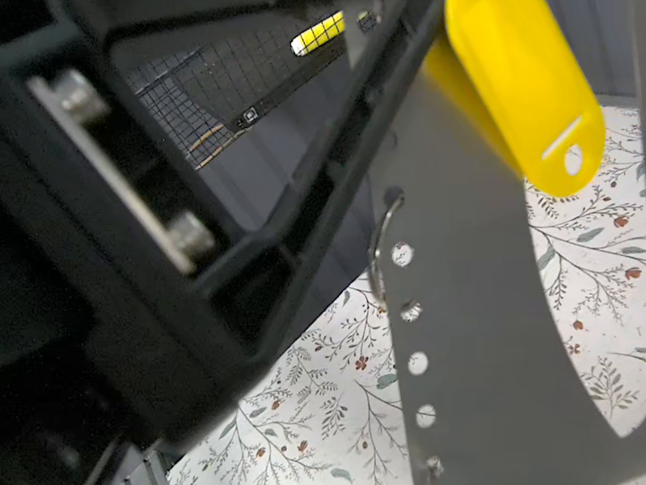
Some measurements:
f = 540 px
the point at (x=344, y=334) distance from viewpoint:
676 millimetres
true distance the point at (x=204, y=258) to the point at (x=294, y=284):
13 millimetres
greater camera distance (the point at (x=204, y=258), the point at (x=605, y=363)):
the point at (x=605, y=363)
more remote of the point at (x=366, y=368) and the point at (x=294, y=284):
the point at (x=366, y=368)
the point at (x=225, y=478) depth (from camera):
618 millimetres
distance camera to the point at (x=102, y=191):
74 millimetres
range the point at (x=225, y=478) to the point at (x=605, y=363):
420 millimetres
